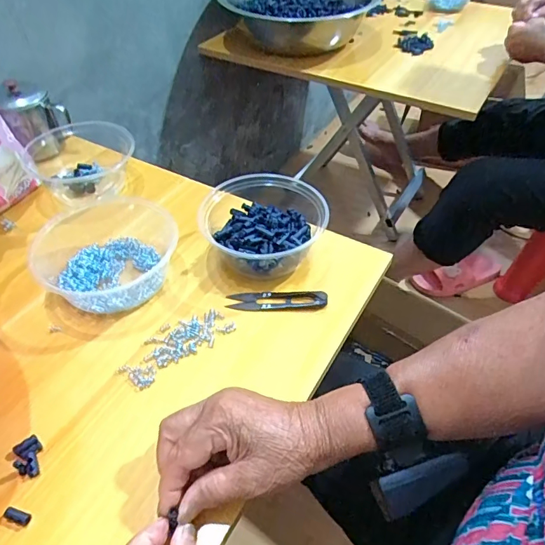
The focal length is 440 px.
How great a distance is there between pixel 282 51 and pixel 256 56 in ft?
0.19

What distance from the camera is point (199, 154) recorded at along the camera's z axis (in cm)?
106.5

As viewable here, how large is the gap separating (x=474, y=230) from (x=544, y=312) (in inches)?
24.61

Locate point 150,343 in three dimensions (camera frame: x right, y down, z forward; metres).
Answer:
(-0.117, 0.069, 0.427)

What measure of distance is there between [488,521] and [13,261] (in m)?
0.52

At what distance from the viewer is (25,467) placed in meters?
0.35

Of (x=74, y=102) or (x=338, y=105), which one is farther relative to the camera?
(x=338, y=105)

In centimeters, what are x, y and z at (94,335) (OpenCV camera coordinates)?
(-17.6, 6.2, 43.7)

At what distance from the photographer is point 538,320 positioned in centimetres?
30.4

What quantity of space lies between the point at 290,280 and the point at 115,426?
0.22 m

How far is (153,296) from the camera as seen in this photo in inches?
18.24

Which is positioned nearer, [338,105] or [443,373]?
[443,373]

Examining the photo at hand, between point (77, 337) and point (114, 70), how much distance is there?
20.77 inches

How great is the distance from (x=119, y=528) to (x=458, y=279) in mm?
975

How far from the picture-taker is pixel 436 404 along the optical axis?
31.0cm

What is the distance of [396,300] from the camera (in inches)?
32.52

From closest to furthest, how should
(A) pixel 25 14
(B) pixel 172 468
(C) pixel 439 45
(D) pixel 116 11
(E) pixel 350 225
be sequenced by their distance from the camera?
(B) pixel 172 468 < (A) pixel 25 14 < (D) pixel 116 11 < (C) pixel 439 45 < (E) pixel 350 225

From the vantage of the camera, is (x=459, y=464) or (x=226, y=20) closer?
(x=459, y=464)

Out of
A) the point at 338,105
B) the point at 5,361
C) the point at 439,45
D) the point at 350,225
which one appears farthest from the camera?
the point at 350,225

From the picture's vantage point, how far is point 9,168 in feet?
1.75

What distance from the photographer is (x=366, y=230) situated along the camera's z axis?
50.70 inches

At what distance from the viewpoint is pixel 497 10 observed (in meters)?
1.11

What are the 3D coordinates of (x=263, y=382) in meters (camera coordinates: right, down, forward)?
(-0.008, 0.103, 0.414)
